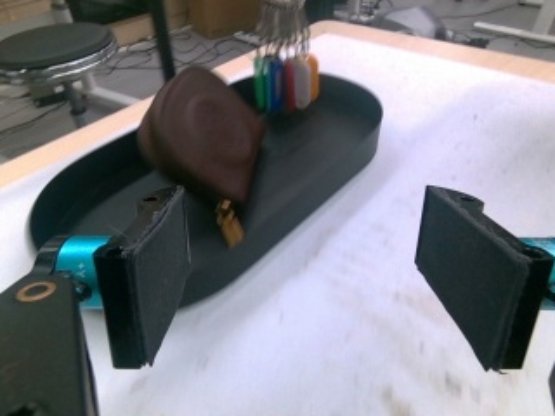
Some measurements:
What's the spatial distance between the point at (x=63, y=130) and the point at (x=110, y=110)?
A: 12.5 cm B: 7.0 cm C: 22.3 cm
C

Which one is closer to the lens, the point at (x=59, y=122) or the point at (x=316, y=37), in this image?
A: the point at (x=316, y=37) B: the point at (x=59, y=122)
A

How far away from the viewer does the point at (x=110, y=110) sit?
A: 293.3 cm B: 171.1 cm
B

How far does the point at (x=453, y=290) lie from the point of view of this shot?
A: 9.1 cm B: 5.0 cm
A

